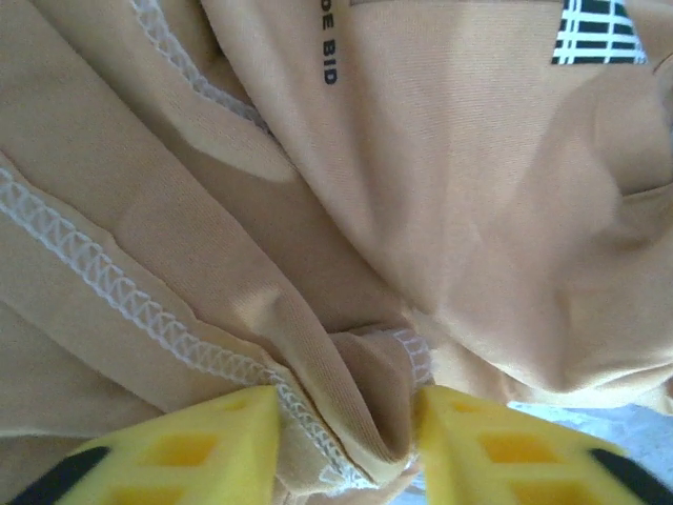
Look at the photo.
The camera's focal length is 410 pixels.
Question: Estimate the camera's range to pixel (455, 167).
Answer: 10.0 centimeters.

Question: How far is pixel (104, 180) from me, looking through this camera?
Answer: 7.7 centimeters.

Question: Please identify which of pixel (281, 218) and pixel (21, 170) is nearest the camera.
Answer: Pixel (21, 170).

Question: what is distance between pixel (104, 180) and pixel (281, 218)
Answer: 3.7 centimeters.

